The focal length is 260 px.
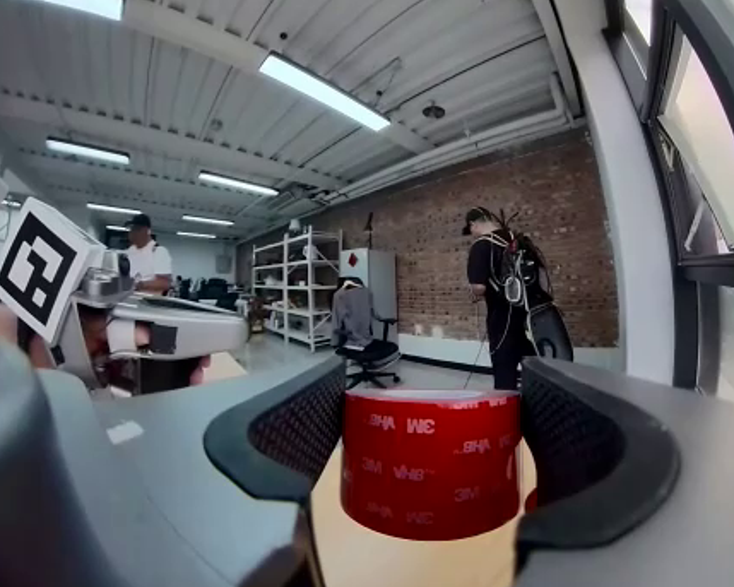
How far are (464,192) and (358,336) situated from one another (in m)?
2.04

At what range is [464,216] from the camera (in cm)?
276.6

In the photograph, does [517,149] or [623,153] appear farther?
[517,149]

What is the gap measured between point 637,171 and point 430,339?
286.0 centimetres

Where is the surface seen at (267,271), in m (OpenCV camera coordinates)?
(-2.315, -0.461, 6.077)

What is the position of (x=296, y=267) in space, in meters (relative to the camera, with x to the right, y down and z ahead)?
(-1.367, -0.470, 5.097)

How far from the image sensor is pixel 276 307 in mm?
5421

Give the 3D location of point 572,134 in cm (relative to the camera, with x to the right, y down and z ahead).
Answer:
(200.5, -153.4, 170.0)

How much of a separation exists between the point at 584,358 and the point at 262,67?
3.62m

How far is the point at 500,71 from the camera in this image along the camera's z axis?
1501mm

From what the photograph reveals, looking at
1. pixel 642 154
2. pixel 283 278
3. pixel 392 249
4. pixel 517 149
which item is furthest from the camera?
pixel 283 278

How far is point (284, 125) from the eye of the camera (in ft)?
8.77

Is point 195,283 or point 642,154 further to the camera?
point 195,283

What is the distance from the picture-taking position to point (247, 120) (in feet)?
8.37

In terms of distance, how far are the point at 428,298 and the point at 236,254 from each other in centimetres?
549.7

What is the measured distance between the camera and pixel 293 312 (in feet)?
15.60

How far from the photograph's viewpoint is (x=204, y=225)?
5891mm

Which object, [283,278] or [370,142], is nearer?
[370,142]

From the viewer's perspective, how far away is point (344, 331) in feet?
8.90

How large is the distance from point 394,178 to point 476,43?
6.972 feet

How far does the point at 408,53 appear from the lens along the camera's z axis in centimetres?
148.5

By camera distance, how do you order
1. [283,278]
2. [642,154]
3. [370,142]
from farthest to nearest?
1. [283,278]
2. [370,142]
3. [642,154]

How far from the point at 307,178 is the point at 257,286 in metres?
2.90
